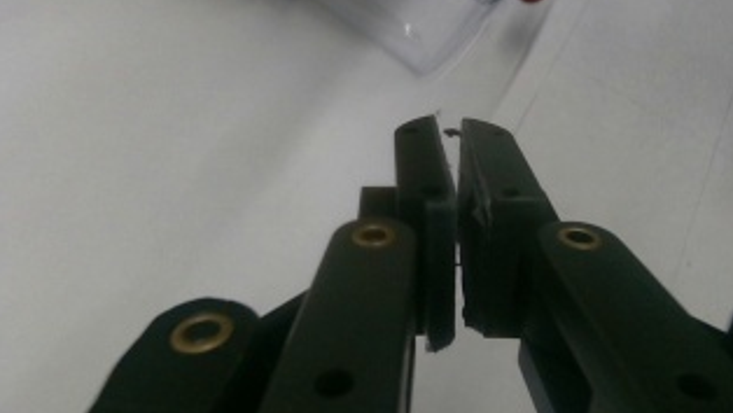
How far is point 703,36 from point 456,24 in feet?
0.478

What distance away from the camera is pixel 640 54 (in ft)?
0.843

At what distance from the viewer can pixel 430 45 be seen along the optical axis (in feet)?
0.797

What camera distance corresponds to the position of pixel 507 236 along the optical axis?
3.31 inches

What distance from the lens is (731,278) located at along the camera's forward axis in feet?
0.695

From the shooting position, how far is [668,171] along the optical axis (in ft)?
0.757

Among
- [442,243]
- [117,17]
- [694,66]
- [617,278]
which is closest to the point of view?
[617,278]

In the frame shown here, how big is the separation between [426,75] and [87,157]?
0.147 meters

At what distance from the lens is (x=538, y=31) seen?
255mm

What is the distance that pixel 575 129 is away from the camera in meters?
0.234

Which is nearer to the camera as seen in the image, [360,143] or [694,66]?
[360,143]

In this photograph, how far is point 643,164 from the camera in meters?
0.231

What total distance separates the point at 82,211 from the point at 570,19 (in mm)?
247

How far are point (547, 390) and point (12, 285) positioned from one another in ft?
0.620

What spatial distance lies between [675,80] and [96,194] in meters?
0.279

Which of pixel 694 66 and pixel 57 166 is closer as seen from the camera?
pixel 57 166

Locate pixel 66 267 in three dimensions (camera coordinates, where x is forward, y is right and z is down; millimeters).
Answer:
(192, -108, 22)

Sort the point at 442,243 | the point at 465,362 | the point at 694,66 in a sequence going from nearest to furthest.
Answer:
the point at 442,243
the point at 465,362
the point at 694,66

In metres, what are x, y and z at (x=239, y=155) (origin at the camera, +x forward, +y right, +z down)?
(0.215, -0.052, -0.021)

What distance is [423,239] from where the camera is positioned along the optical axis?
88mm

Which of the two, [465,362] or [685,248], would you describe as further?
[685,248]

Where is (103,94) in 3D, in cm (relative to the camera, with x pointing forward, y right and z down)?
(22.1, -10.9, -4.7)

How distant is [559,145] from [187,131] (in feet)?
0.539
